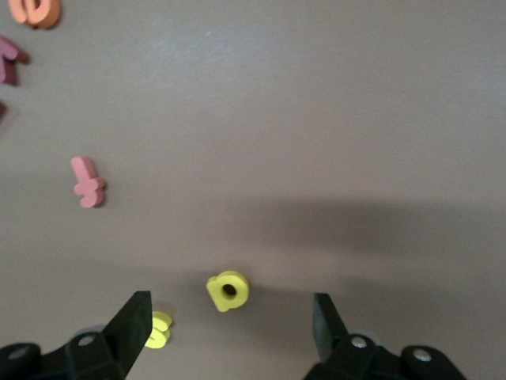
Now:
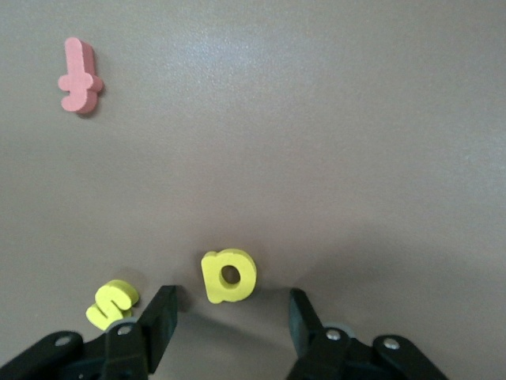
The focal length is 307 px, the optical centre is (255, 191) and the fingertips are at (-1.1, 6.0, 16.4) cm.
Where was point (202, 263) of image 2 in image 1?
[207, 286]
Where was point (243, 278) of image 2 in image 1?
[239, 290]
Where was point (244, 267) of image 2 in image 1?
[238, 283]
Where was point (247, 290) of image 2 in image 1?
[244, 297]
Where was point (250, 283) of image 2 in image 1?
[244, 292]
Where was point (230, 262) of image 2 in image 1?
[227, 282]
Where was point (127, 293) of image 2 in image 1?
[162, 319]
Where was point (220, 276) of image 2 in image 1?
[223, 292]
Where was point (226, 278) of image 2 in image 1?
[228, 292]
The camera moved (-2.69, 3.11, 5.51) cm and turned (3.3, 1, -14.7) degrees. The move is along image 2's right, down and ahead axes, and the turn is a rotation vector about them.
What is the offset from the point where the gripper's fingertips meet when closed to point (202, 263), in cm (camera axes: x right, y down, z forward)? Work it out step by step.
In image 1: (207, 286)
Lens distortion: small
With the camera's turn undone = (207, 286) rotated by (-3.3, -1, 14.7) degrees = (175, 289)
Parallax in x = 175 - 202 = -27 px
Pixels from centre = 175 - 255 = -80 px
Depth = (focal length * move right - pixels from centre * move ahead) / parallax = (307 * (-2.69) - (-80) * 5.51) / (-27) = (-825.83 - (-440.8)) / (-27) = -385.03 / (-27) = 14.3 cm
Right of the camera = (x - centre x) * depth / focal length = (202 - 255) * 14.3 / 307 = -2.5 cm
Down from the camera = (y - centre y) * depth / focal length = (263 - 191) * 14.3 / 307 = 3.4 cm
From the fingertips = (right, down, depth) - fingertips = (-2.5, 3.4, 14.3) - (-1.1, 6.0, 16.4) = (-1.4, -2.6, -2.1) cm
Is that point where the fingertips would close? no
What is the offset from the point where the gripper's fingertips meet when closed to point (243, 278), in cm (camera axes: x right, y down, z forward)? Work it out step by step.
In image 1: (239, 290)
Lens distortion: small
With the camera's turn undone = (239, 290) rotated by (-3.3, -1, 14.7) degrees = (206, 302)
Parallax in x = 206 - 243 = -37 px
Pixels from centre = 206 - 255 = -49 px
Depth = (focal length * move right - pixels from centre * move ahead) / parallax = (307 * (-2.69) - (-49) * 5.51) / (-37) = (-825.83 - (-269.99)) / (-37) = -555.84 / (-37) = 15.0 cm
Right of the camera = (x - centre x) * depth / focal length = (243 - 255) * 15.0 / 307 = -0.6 cm
Down from the camera = (y - centre y) * depth / focal length = (278 - 191) * 15.0 / 307 = 4.3 cm
From the fingertips = (right, down, depth) - fingertips = (-0.6, 4.3, 15.0) - (-1.1, 6.0, 16.4) = (0.5, -1.7, -1.4) cm
Is that point where the fingertips would close? no
